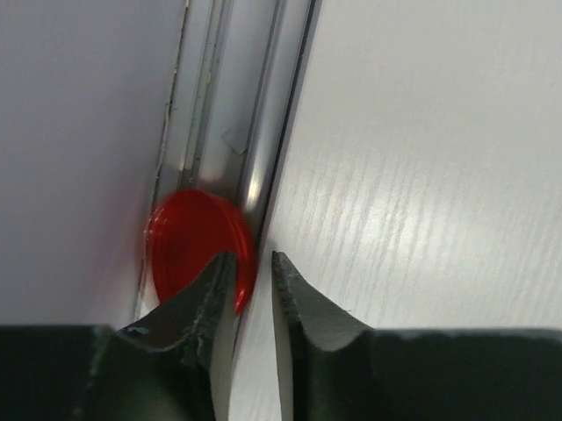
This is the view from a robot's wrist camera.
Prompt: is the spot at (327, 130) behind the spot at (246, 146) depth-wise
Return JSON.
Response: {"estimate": false}

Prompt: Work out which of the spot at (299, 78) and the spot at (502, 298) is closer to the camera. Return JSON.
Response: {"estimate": "spot at (299, 78)"}

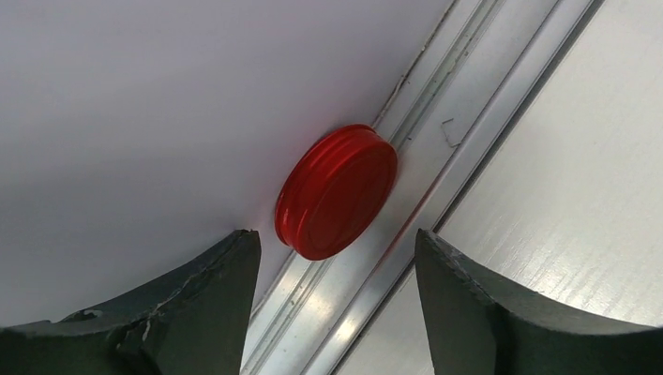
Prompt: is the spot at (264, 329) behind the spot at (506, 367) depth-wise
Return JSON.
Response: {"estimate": true}

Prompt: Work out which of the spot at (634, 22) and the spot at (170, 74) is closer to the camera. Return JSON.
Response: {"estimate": "spot at (170, 74)"}

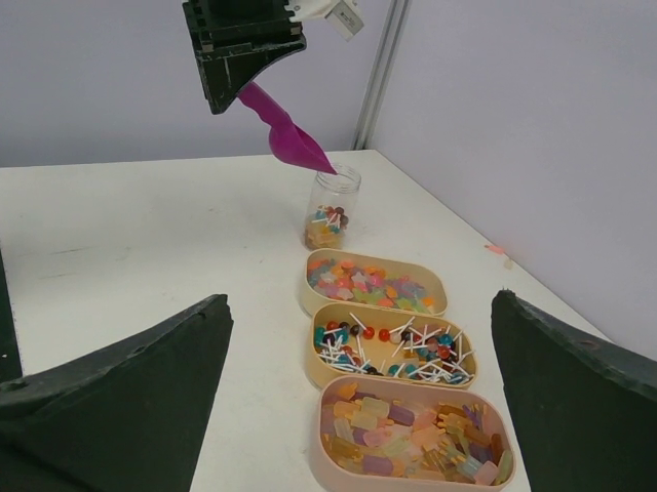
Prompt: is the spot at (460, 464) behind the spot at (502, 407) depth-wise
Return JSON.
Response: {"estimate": false}

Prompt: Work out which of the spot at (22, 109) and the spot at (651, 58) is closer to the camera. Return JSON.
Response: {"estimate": "spot at (651, 58)"}

